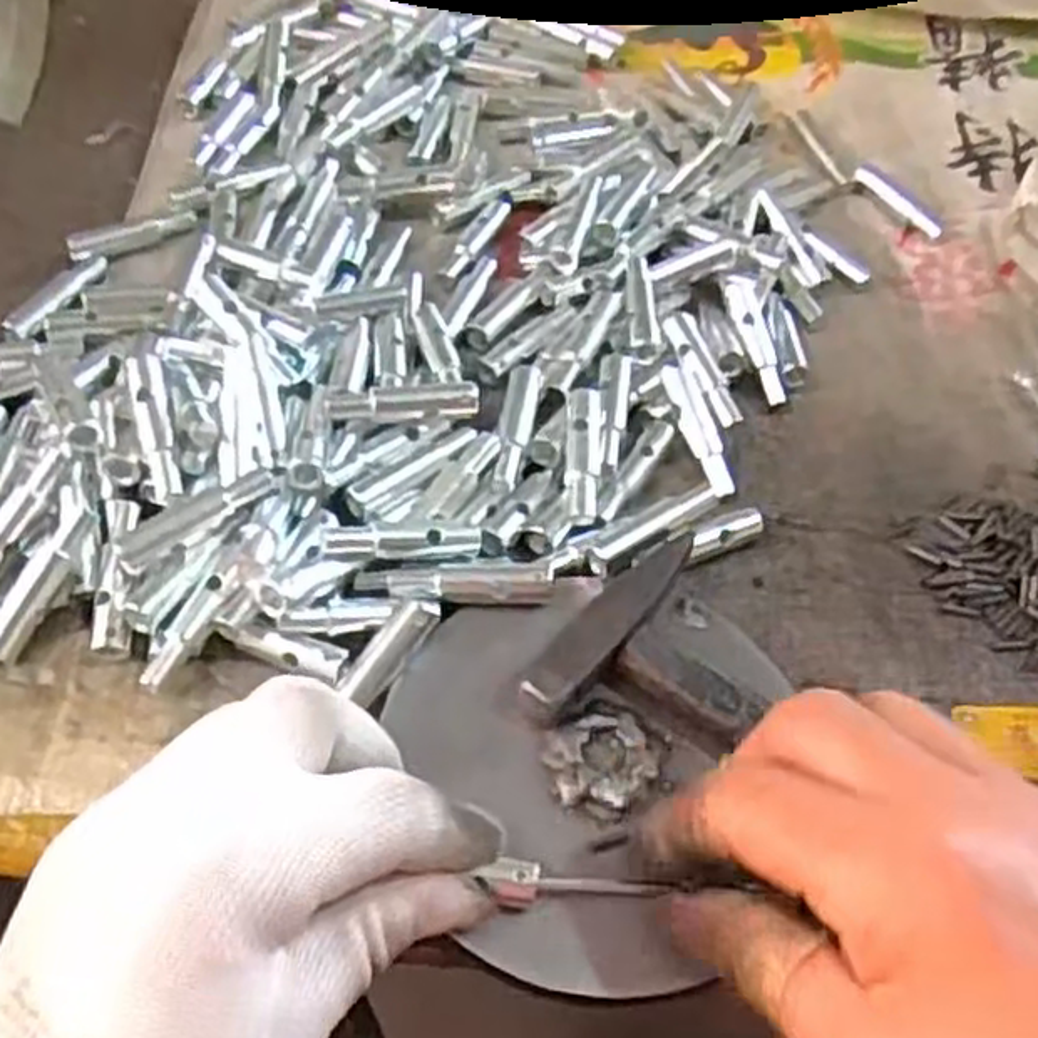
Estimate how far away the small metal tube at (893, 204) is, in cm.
49.8
